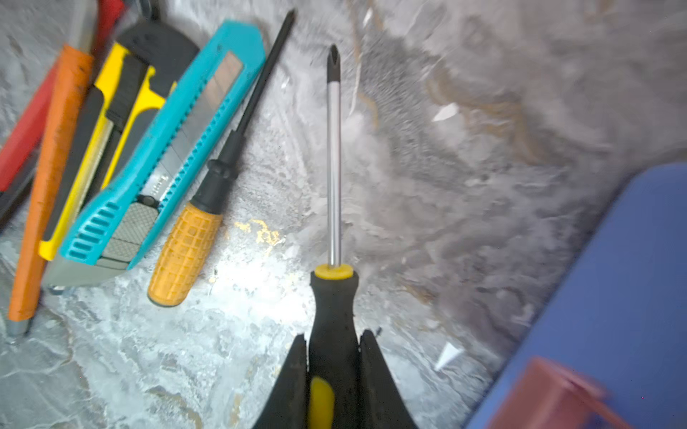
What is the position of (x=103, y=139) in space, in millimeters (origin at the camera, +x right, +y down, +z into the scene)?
(-119, -36, 128)

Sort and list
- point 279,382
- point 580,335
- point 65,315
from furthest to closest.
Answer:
point 65,315 → point 580,335 → point 279,382

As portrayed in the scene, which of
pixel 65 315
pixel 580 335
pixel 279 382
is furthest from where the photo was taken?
pixel 65 315

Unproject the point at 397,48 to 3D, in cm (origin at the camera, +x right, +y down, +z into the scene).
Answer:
(3.7, -8.0, 12.6)

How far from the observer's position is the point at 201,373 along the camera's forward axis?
156 millimetres

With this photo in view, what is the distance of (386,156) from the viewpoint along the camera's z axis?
0.13 metres

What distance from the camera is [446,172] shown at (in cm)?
13.2

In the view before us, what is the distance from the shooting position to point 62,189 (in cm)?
13.2

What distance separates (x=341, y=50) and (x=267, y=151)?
65mm

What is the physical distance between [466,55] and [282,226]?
13.1cm

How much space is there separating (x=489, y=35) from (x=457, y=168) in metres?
0.06

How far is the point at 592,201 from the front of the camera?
130 mm

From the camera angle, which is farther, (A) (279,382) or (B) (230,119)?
(B) (230,119)

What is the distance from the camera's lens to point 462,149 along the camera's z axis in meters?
0.13

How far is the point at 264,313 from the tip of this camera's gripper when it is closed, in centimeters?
6.6

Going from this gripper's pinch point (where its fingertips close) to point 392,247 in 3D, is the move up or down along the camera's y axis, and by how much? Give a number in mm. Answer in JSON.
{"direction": "up", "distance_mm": 31}

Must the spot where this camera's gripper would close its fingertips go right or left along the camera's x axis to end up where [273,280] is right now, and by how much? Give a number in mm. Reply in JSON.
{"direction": "left", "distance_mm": 31}

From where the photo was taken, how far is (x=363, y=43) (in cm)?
12.7

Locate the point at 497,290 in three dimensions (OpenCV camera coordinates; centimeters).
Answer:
(9.9, 4.3, 13.8)

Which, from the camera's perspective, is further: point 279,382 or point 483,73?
point 483,73

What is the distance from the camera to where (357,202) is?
0.14m

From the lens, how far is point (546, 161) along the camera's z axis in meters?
0.13

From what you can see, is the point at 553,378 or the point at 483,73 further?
the point at 483,73

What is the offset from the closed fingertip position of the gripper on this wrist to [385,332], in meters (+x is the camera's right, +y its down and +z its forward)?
(0.037, 0.019, 0.051)

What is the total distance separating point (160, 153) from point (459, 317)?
185 mm

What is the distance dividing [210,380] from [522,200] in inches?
8.44

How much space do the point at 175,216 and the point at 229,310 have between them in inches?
2.47
